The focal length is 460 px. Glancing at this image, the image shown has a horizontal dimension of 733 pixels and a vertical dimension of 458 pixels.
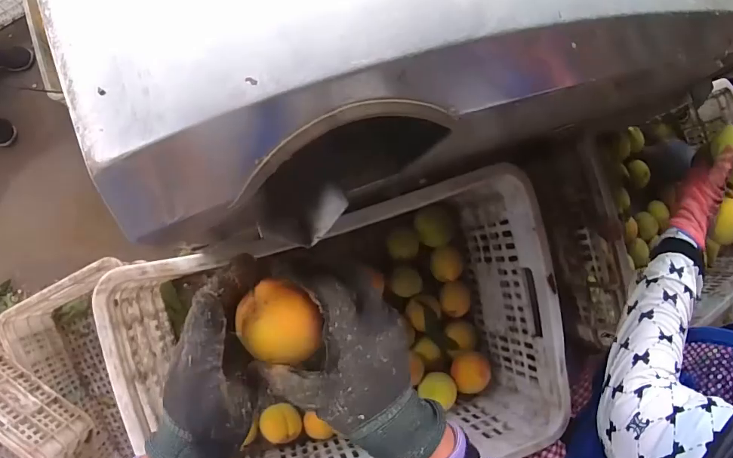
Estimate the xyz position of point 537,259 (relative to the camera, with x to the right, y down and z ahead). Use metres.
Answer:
(0.218, 0.031, 0.554)

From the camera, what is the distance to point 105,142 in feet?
0.581

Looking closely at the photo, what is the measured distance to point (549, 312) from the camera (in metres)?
0.548

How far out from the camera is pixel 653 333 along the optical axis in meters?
0.396

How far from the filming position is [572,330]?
0.772 metres

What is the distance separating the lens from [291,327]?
30.5cm

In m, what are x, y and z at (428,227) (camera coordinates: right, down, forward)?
(0.102, -0.004, 0.759)

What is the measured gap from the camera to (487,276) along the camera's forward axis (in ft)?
2.285

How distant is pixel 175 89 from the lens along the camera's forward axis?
184 mm

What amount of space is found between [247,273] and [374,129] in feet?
0.595

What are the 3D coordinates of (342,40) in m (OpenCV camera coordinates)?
(-0.006, -0.086, 0.200)

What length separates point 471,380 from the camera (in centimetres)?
68.4

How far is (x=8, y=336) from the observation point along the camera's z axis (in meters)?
0.798
